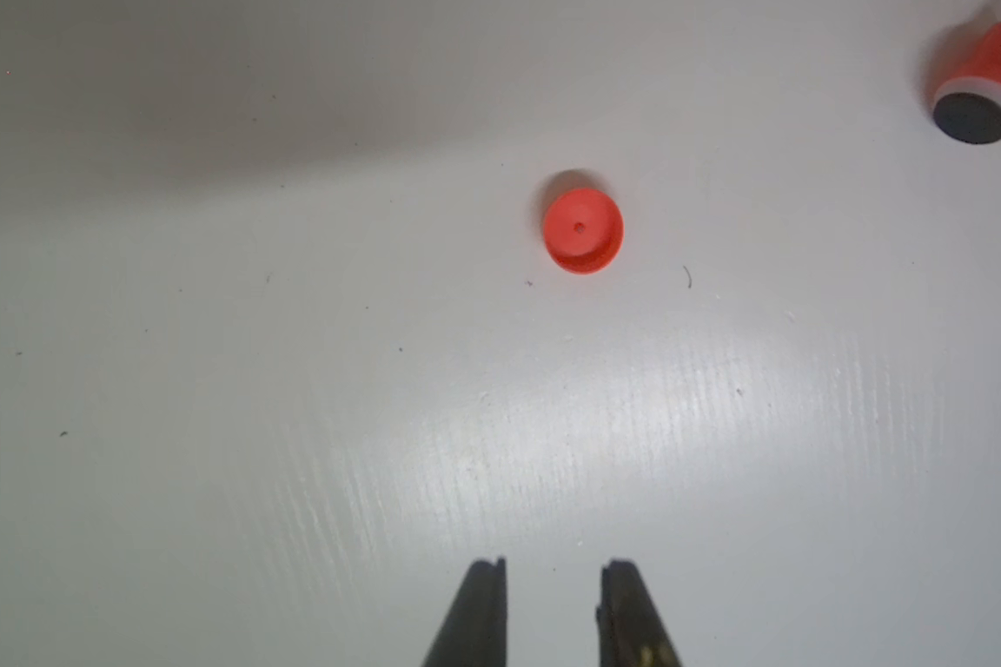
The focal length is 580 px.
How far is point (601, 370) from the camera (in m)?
0.205
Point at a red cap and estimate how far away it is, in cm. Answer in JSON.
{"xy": [583, 218], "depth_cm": 19.1}
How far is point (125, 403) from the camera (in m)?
0.178
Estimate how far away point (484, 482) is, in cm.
20.5
